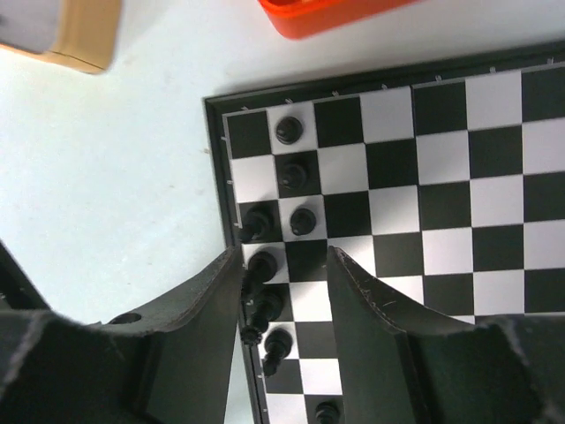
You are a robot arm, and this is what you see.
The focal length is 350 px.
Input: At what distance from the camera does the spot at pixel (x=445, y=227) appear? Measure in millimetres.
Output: 258
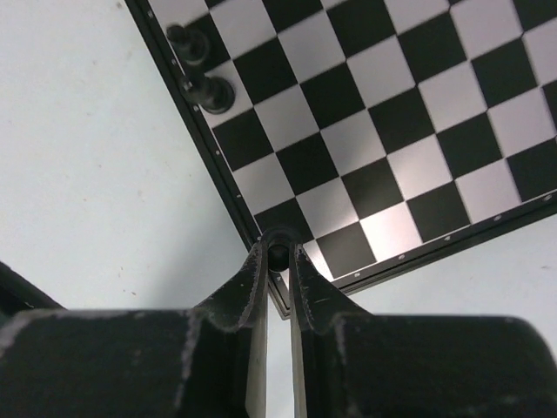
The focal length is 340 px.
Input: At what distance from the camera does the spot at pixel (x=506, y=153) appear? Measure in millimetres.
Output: 232
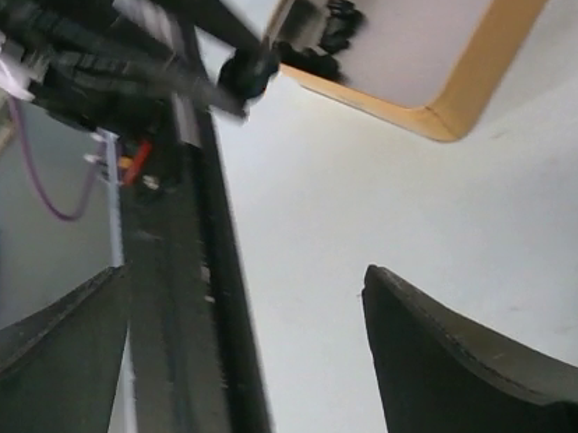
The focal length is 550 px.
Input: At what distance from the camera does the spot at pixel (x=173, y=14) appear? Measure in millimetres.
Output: 216
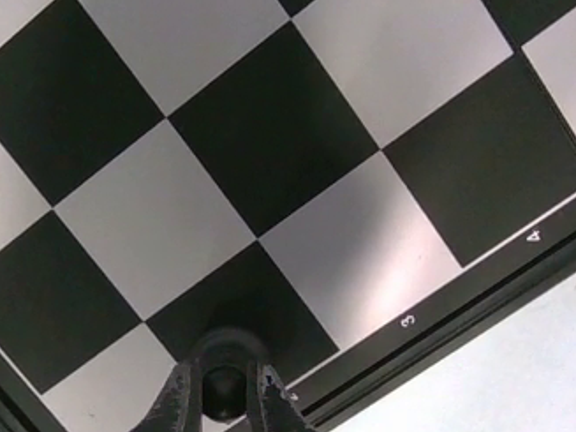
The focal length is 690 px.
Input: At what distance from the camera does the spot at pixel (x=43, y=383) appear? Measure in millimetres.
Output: 171
